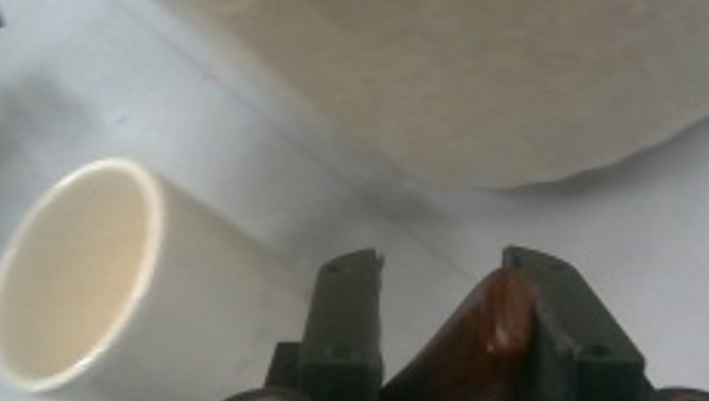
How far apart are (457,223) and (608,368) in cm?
12.6

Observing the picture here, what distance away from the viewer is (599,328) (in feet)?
0.257

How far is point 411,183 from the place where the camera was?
0.700 ft

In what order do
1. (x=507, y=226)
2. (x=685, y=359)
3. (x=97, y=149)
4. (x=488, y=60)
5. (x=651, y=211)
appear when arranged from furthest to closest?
(x=97, y=149) > (x=507, y=226) > (x=651, y=211) > (x=685, y=359) > (x=488, y=60)

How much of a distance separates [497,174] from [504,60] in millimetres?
43

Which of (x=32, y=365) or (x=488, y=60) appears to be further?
(x=32, y=365)

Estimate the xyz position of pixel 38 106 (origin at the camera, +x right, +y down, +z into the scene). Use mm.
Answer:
(-169, -49, 372)

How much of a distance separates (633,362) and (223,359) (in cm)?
12.2

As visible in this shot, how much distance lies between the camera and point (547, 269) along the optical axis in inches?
3.90

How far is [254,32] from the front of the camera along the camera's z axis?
0.131 metres

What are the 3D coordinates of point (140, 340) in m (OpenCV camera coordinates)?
(-0.048, 0.032, 0.152)

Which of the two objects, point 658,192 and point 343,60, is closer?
point 343,60

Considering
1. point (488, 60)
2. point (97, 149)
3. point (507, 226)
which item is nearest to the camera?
point (488, 60)

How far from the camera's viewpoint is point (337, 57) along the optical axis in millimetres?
129

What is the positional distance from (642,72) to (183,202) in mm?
108

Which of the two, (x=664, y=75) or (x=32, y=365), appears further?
(x=32, y=365)

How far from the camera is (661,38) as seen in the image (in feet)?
0.403

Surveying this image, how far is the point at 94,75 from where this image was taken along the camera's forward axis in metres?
0.356

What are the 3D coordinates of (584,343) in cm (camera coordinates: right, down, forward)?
(2.6, 1.6, 7.4)

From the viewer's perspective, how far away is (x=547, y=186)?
0.186 metres

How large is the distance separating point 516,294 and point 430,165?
7.5 centimetres

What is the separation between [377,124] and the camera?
151 millimetres

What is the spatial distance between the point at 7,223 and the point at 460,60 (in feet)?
0.945
